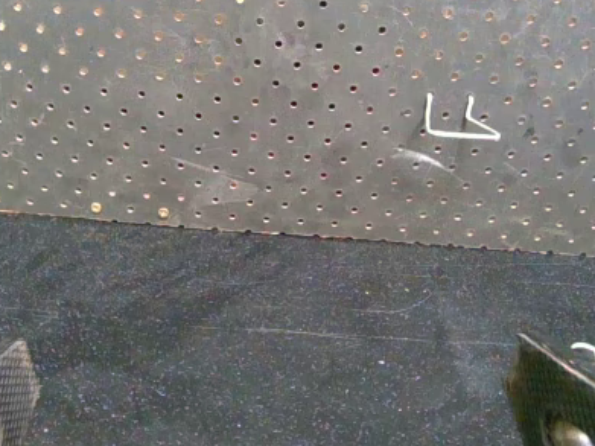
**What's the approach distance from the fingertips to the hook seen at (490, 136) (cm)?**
24.6

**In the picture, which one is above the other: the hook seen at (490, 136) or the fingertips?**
The hook seen at (490, 136).

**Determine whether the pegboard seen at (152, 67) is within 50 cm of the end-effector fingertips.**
Yes.

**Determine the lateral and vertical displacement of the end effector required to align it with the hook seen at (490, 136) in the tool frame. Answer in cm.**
right 13.8, down 4.2

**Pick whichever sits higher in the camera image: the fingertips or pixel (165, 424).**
The fingertips.

